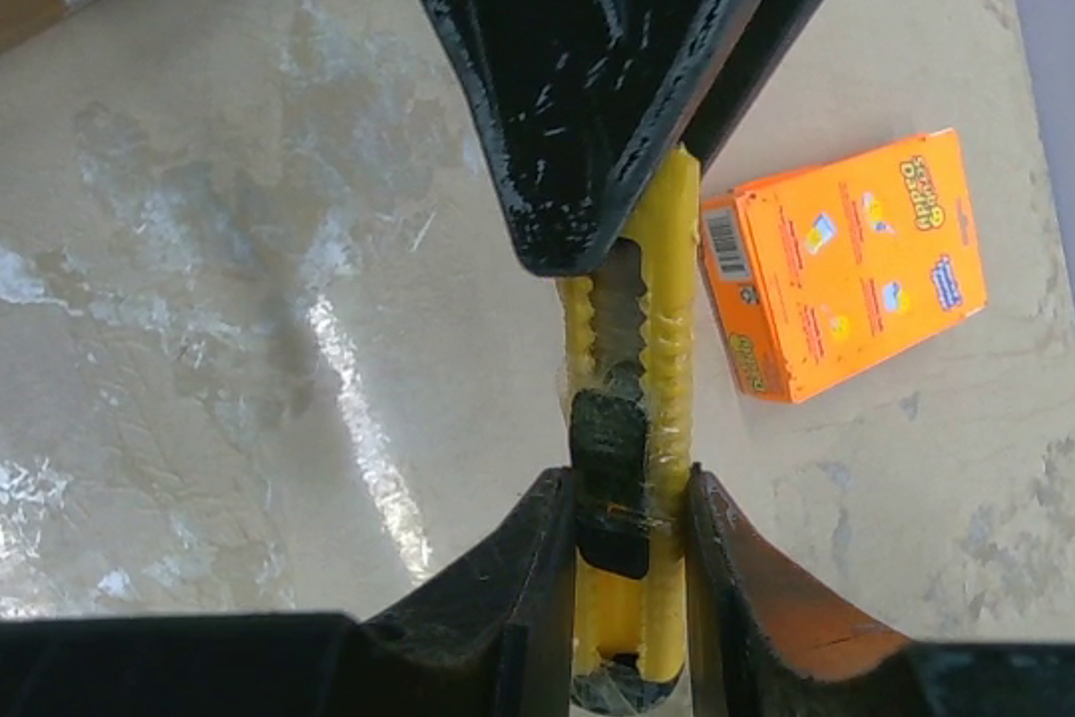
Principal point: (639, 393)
**Question:** Identify the white label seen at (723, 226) and give its position relative to the camera as x, y, z in cm, using the axes x right, y up, z backward.
**Answer:** [4.0, 7.8, -36.8]

